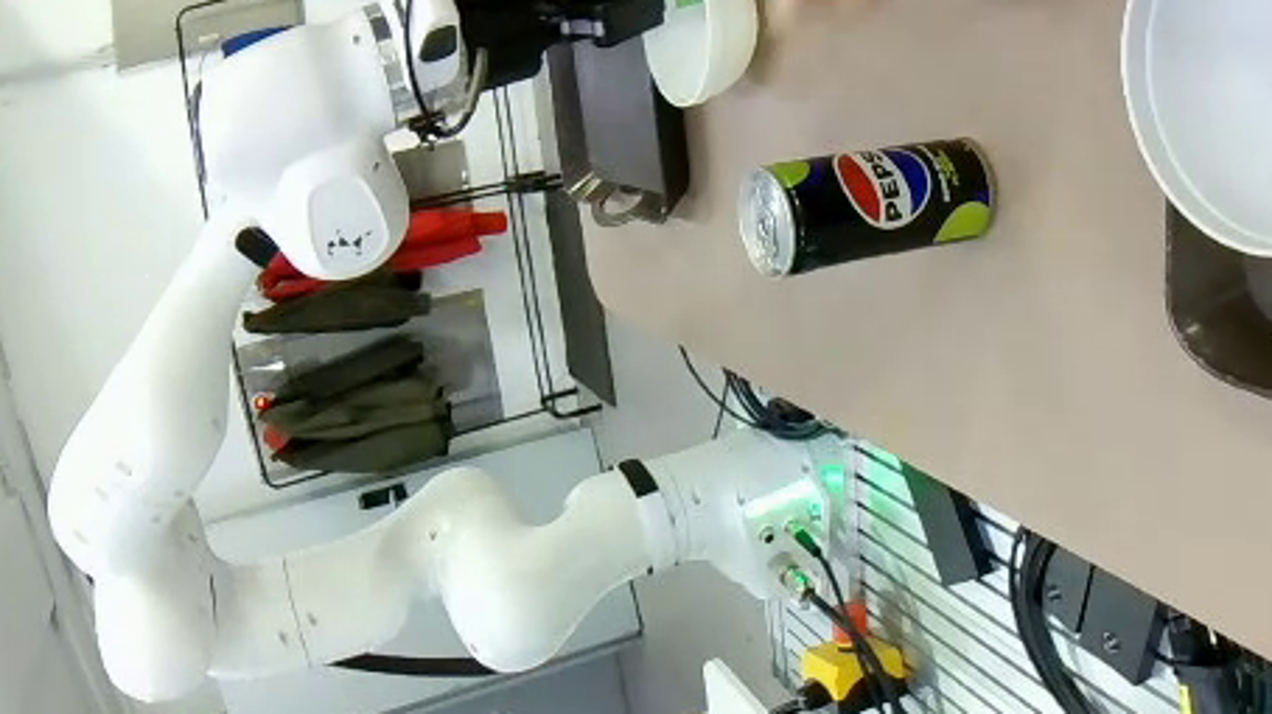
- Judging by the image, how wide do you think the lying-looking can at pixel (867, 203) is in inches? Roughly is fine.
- Looks like 2 in.
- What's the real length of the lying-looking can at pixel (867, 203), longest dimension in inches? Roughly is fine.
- It's about 5 in long.
